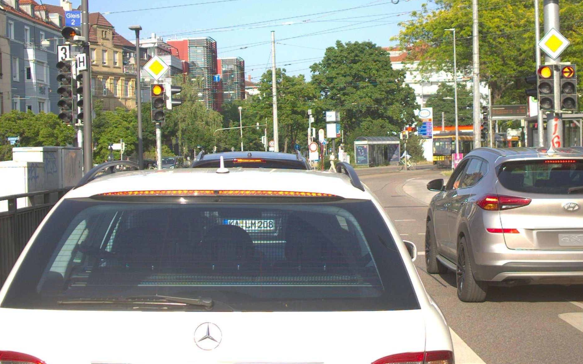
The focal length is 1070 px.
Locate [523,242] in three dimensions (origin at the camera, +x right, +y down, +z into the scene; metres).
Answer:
(2.26, 0.59, 10.44)

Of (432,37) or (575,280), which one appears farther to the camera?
(432,37)

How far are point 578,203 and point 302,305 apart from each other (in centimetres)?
749

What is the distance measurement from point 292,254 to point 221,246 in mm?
235

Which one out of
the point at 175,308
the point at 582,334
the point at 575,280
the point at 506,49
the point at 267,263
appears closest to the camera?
the point at 175,308

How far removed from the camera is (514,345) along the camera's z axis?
29.5 feet

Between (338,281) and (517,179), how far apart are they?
7.47m

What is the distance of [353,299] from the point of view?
3317mm

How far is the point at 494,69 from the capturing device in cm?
6791

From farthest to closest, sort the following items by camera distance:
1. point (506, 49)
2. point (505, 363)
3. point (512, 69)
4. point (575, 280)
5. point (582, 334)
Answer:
point (512, 69)
point (506, 49)
point (575, 280)
point (582, 334)
point (505, 363)

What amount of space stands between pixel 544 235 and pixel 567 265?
364 mm

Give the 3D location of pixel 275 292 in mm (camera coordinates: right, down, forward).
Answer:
(-53, 366, 3548)

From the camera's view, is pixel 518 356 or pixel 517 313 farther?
pixel 517 313

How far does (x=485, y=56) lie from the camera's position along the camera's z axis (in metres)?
66.2

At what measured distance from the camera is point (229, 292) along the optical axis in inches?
131

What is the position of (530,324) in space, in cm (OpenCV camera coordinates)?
(225, 134, 1006)

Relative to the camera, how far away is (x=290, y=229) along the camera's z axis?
3641 mm

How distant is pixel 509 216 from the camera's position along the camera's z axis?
413 inches

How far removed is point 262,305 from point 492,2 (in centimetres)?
6780

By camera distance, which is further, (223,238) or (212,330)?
(223,238)

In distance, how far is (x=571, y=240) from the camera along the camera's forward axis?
10.5m

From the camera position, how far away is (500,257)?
10.5 metres

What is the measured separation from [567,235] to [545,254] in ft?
0.94
